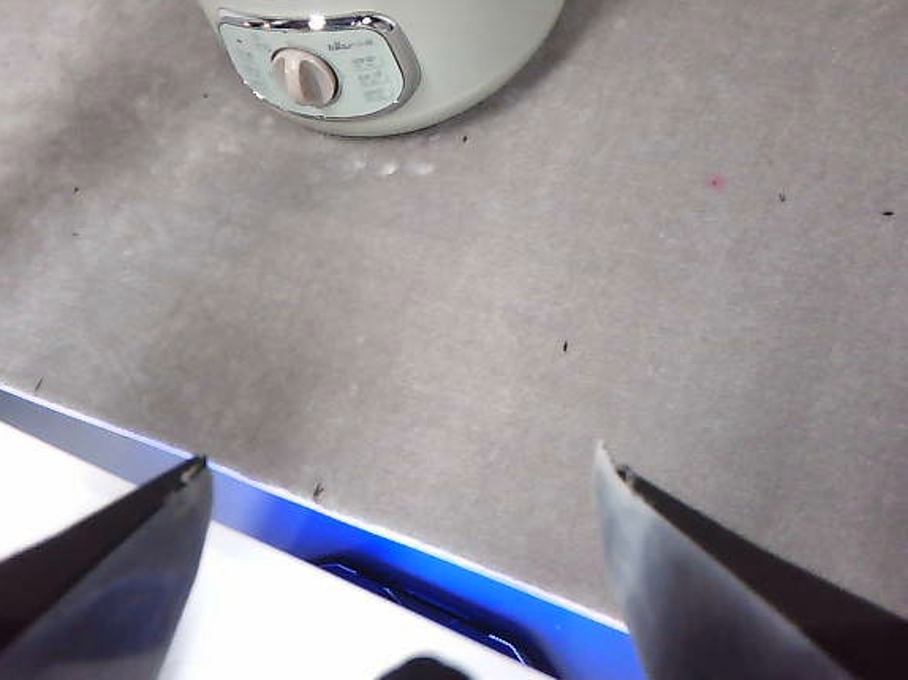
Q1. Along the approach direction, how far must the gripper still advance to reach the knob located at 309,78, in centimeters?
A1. 32.4

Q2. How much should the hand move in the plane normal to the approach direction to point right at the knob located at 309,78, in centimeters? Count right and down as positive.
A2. -6.0, -6.2

